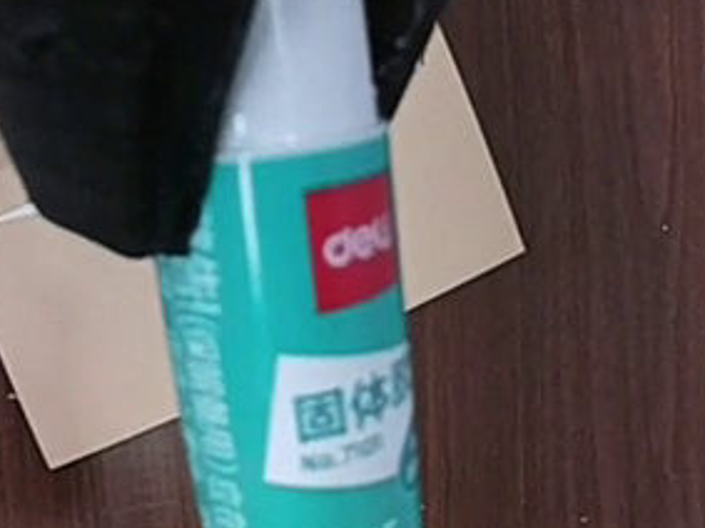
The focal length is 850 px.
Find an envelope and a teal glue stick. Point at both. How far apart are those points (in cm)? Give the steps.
Envelope: pixel (70, 312), depth ≈ 29.9 cm
Teal glue stick: pixel (282, 305), depth ≈ 5.7 cm
Difference in the image plane ≈ 10.2 cm
Depth difference = 29.9 − 5.7 = 24.2 cm
Total distance = √(difference in the image plane² + depth difference²) = √(10.2² + 24.2²) = 26.3 cm
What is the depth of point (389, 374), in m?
0.06
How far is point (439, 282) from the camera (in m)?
0.35
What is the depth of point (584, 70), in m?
0.39
